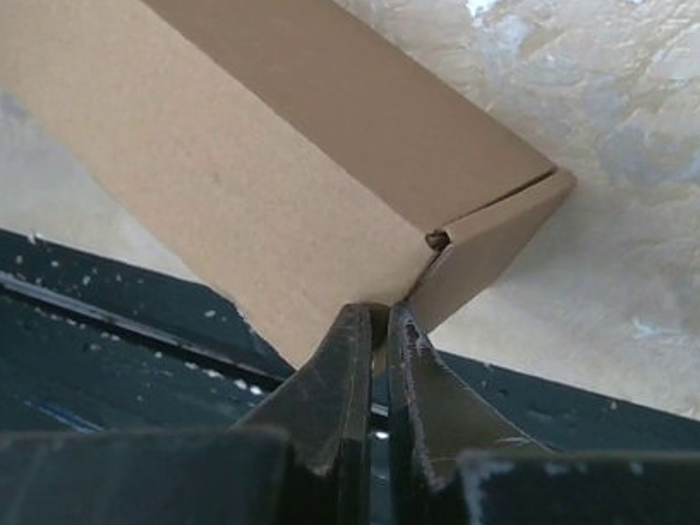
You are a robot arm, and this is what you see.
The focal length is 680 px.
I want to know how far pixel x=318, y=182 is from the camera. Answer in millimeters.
Roughly 147 mm from the viewpoint.
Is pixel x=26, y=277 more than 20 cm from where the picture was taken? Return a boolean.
true
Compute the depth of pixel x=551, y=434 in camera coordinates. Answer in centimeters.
Around 23.7 cm.
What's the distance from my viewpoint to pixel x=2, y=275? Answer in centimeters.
Somewhere near 40.8 cm.
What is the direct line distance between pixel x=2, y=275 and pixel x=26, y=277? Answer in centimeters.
About 2.5 cm, straight-line.
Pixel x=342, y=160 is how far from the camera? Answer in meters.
That's 0.146 m.
